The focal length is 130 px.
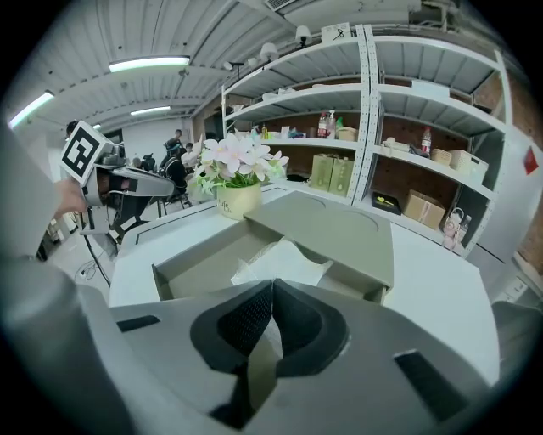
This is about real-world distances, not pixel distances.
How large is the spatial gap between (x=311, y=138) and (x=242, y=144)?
93.7 centimetres

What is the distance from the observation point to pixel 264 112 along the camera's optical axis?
1391 millimetres

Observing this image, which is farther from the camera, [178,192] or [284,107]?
[178,192]

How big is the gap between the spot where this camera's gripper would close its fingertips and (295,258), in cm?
4.7

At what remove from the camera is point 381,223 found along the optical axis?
0.657 ft

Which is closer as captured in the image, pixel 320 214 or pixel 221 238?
pixel 221 238

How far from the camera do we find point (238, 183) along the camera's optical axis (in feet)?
0.91

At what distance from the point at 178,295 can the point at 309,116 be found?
1964 millimetres

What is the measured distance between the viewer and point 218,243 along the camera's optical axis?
0.20 meters

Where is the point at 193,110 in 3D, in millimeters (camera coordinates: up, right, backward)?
(4232, -3064, -3707)

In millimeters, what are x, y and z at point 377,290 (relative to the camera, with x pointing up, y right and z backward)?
(-84, 121, -112)

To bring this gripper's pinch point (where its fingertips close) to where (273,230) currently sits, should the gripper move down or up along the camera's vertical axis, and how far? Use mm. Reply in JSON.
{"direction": "up", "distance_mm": 34}

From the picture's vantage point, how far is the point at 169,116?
3488 millimetres

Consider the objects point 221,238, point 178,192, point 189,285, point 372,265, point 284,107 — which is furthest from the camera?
point 178,192

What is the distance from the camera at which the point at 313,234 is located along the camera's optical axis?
180mm

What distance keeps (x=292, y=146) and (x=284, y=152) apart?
17.1 centimetres

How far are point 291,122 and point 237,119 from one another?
828 mm

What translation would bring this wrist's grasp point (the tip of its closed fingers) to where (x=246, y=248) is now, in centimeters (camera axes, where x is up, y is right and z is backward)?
(0.1, -3.6, -10.7)

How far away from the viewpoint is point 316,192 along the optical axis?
1102 mm

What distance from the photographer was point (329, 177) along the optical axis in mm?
976

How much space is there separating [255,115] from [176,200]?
88.60 inches

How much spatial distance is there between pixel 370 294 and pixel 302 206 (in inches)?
7.53

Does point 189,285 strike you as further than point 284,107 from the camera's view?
No

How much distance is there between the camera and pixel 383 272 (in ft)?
0.37

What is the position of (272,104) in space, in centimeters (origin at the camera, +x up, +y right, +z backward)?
(118.2, 0.9, -109.5)

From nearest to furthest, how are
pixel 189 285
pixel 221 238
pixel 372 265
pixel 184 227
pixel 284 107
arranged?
pixel 372 265 → pixel 189 285 → pixel 221 238 → pixel 184 227 → pixel 284 107

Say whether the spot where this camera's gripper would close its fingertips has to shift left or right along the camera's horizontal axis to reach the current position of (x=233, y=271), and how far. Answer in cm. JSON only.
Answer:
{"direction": "left", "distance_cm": 4.7}
